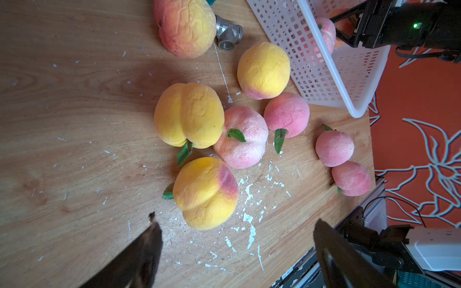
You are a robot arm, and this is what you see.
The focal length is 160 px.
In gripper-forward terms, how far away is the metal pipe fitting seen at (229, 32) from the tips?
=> About 0.223 meters, forward only.
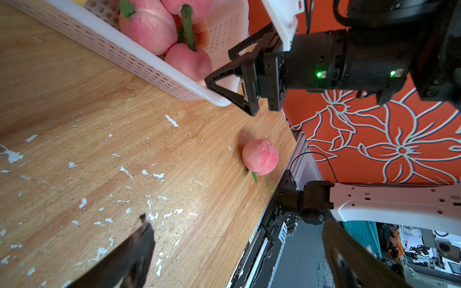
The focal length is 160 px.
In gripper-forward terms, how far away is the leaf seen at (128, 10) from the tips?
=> About 0.186 meters, forward only.
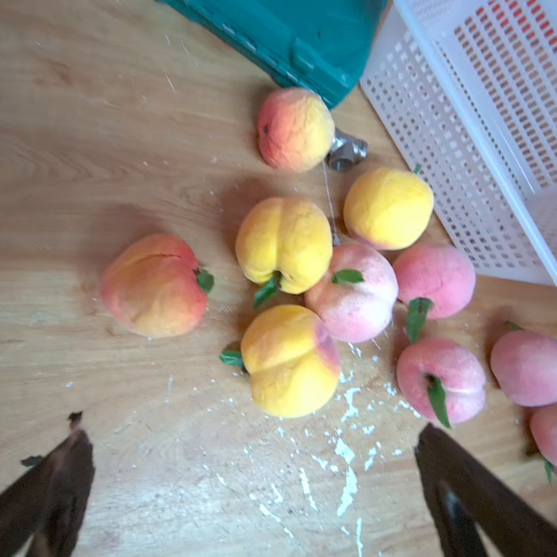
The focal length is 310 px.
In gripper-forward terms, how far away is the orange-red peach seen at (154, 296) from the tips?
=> About 0.111 meters, forward only.
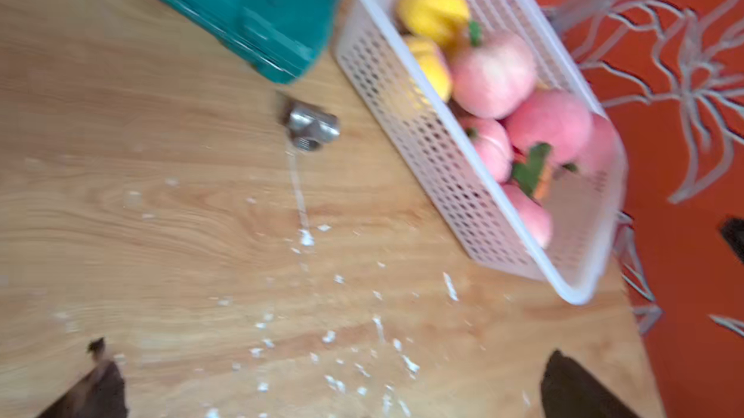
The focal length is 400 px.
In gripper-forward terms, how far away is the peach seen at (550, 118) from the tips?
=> About 0.305 meters, forward only.
